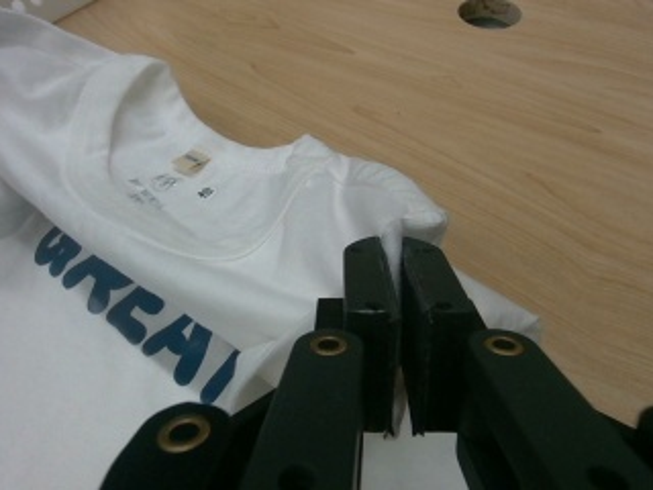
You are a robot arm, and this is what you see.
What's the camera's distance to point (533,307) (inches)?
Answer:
7.9 in.
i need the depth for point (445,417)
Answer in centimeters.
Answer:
7.9 cm.
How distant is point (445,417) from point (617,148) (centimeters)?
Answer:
24.6 cm.
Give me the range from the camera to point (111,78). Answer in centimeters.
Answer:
21.6 cm.
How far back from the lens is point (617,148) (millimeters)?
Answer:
252 mm.
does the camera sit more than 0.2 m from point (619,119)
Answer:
Yep.
